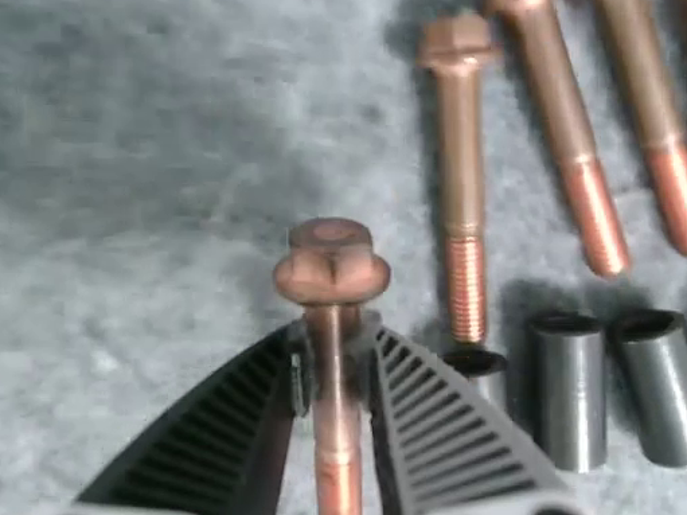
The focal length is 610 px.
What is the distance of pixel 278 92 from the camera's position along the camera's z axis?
0.14 meters

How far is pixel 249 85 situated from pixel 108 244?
0.174ft

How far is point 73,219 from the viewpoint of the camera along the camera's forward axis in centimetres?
15.1

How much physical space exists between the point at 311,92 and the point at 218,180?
0.103ft

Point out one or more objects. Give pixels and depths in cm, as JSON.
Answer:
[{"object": "coppery flanged bolt", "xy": [334, 273], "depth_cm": 11.3}]

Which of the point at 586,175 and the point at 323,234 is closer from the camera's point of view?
the point at 323,234

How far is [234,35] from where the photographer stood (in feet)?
0.47

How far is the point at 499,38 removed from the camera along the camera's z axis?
14.2 centimetres

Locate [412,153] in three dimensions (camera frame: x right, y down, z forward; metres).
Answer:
(0.017, -0.025, 0.148)

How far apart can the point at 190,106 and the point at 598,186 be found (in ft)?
0.32

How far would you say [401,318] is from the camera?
0.510 ft

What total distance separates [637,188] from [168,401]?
0.13 metres

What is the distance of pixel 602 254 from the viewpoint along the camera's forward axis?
146 millimetres

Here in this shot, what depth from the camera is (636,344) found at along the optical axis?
0.14 meters

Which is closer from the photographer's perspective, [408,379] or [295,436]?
[408,379]

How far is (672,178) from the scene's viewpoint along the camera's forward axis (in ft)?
0.47

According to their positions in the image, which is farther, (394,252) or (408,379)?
(394,252)

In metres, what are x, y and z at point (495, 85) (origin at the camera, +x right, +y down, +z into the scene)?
(0.036, -0.041, 0.145)
